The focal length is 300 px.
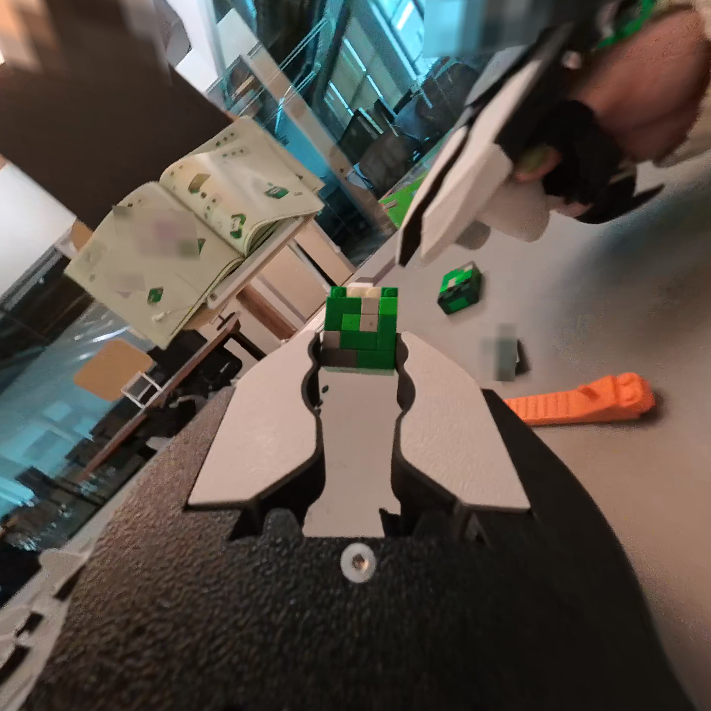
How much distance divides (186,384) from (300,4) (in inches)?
221.66

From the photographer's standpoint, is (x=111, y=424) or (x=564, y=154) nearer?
(x=564, y=154)

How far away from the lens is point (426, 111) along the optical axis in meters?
3.130

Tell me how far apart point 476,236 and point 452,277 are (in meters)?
0.083

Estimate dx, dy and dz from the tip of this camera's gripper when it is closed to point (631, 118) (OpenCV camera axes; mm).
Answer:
(135, -108, 3)

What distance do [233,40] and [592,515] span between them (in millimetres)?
4195

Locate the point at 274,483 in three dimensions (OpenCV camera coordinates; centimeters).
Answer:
(-1.8, 2.8, 6.6)

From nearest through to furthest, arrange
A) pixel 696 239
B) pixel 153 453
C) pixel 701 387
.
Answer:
pixel 701 387 < pixel 696 239 < pixel 153 453

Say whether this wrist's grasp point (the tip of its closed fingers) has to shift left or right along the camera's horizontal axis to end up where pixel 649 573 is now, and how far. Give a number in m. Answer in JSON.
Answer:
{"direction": "right", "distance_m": 0.091}

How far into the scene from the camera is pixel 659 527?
9.9 cm

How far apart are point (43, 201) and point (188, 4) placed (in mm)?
2248

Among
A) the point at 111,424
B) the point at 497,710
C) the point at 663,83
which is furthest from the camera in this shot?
the point at 111,424

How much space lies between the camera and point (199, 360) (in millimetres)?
1634

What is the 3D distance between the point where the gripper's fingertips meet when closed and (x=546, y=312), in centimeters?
13.9

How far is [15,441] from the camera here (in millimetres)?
3582

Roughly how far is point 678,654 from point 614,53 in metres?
0.230

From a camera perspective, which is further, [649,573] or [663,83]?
[663,83]

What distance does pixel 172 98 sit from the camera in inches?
18.83

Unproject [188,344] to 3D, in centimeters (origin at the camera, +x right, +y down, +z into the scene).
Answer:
(-147.5, -9.7, 263.8)

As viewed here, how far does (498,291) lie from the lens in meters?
0.252

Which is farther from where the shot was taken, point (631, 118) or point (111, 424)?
point (111, 424)

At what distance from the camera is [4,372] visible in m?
3.409

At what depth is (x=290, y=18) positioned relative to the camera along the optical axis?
13.672 ft

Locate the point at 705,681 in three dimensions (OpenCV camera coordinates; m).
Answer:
(0.088, 0.082, 0.075)

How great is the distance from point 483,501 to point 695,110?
22.1 cm

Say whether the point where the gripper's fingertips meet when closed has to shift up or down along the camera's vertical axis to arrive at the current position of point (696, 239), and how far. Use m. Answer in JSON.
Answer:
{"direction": "up", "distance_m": 0.053}

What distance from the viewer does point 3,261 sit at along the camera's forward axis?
2985mm
